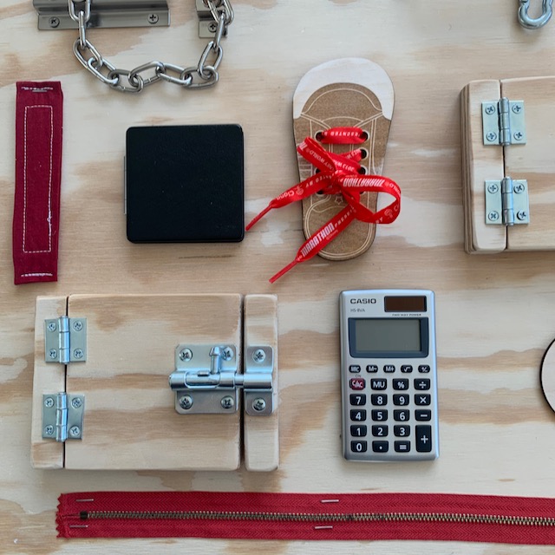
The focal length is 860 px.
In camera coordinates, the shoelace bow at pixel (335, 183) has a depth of 50.9 cm.
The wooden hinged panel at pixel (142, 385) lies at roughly 50.9 cm from the camera.
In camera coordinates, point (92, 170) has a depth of 53.7 cm.
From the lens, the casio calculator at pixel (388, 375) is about 50.7 cm away.
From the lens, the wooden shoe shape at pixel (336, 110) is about 52.0 cm away.
